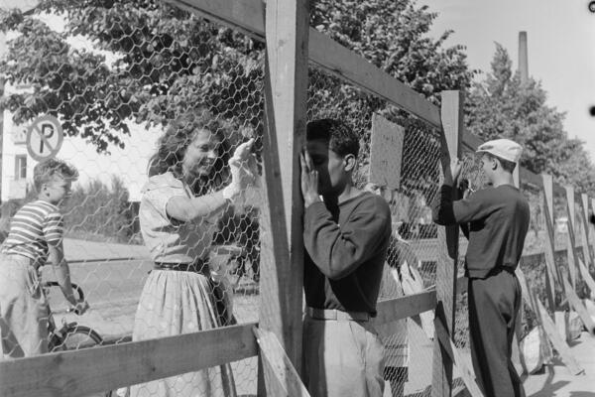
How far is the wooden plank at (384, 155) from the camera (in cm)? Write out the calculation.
Endpoints: (385, 118), (380, 185)
Actual size ~ 35.0 cm
Size in the image = sqrt((385 - 380)**2 + (185 - 118)**2) = 67 px
Focal length ~ 720 px
Distance = focal length * actual size / size in the image = 720 * 35.0 / 67 = 376.1 cm
